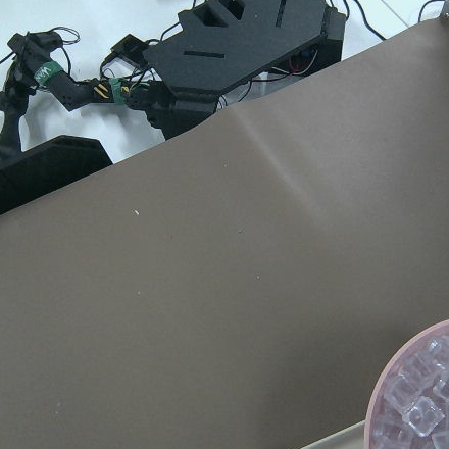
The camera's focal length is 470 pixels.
**Question:** So how far away from us is the ice located at (423,415) in this picture?
**Answer:** Close to 36.4 centimeters.

**Question:** Width across the ice located at (423,415), please.
**Answer:** Something like 2.5 centimeters.

